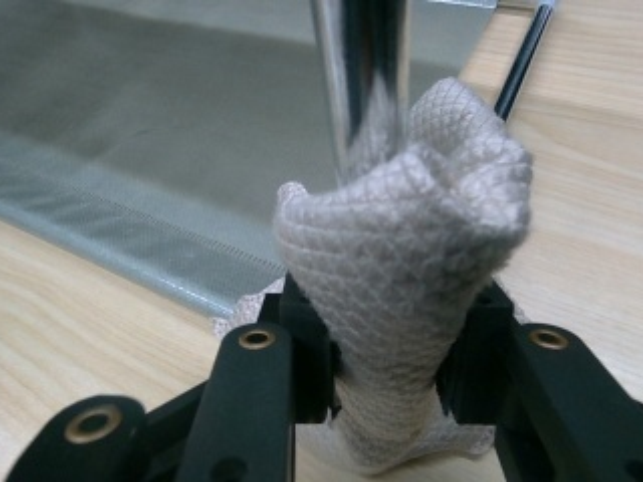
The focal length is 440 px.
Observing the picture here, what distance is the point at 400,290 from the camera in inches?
2.55

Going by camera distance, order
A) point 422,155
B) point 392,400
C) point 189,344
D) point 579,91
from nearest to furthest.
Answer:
point 422,155 < point 392,400 < point 189,344 < point 579,91

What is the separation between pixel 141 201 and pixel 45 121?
104 millimetres

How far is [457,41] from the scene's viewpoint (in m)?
0.258

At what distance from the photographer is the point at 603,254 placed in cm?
16.1

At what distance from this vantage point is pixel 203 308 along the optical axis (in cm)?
16.7

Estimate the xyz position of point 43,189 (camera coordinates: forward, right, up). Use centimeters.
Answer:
(21.9, -13.7, 2.5)

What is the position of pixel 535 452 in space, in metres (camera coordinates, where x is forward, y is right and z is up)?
(0.066, 0.033, -0.033)

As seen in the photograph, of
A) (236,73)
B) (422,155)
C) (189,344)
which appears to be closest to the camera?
(422,155)

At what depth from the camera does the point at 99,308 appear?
6.84 inches

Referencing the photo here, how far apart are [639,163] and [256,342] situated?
0.193m

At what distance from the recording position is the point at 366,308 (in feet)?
0.225

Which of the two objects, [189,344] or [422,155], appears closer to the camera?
[422,155]

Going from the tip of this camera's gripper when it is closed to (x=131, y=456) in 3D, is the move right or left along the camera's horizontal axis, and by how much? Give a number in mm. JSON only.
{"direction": "left", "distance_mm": 36}

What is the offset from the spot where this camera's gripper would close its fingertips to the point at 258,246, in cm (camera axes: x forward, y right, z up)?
(7.0, -3.9, 0.4)

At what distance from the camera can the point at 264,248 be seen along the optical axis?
0.594ft

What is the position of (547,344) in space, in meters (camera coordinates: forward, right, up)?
(0.070, 0.037, -0.017)

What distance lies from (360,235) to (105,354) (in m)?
0.136

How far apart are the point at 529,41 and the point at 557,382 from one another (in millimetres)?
247

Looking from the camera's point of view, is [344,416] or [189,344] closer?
[344,416]

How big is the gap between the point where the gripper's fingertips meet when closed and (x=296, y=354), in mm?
40

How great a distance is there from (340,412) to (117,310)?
0.382 feet

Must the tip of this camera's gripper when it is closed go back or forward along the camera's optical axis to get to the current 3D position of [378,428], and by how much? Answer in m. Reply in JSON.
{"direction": "back", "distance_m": 0.023}

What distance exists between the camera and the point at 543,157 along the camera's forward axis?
193mm

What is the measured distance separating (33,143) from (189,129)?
8.9cm

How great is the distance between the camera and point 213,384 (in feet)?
0.203

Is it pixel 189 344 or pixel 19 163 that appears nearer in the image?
pixel 189 344
